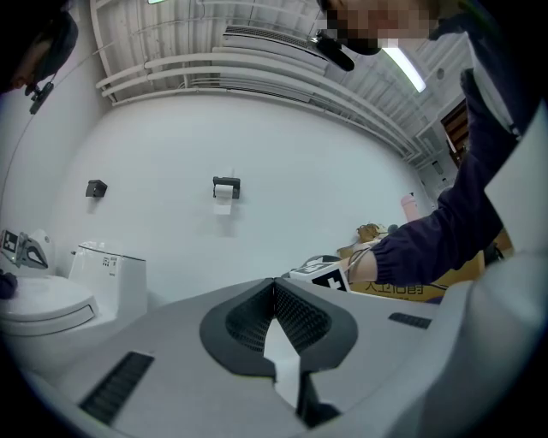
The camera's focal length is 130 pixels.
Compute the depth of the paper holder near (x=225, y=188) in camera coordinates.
0.711 m

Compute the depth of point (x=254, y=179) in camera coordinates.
0.908 m

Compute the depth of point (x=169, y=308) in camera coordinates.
0.055 m

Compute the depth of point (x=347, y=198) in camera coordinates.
1.096 m

